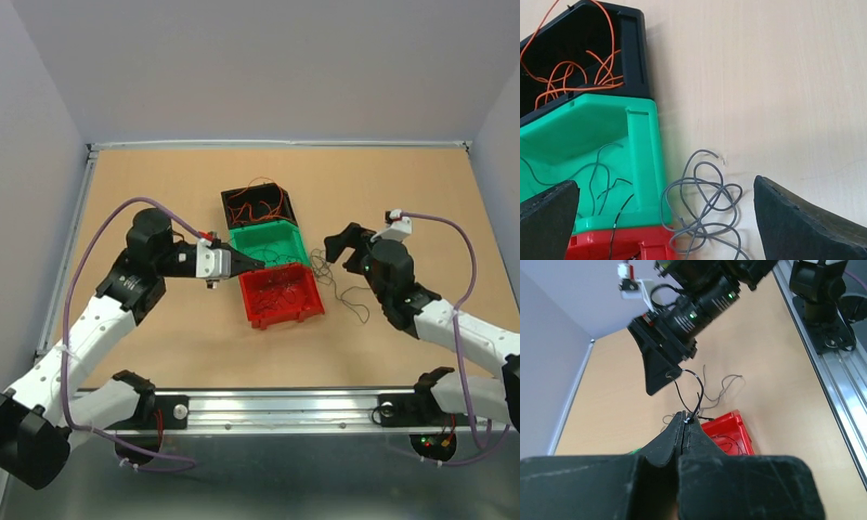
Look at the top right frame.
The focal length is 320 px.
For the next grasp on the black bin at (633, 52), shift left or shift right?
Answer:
Left
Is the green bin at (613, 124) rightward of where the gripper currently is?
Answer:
No
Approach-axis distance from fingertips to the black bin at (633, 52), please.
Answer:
About 201 millimetres
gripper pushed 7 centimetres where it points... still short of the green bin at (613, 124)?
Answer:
Yes
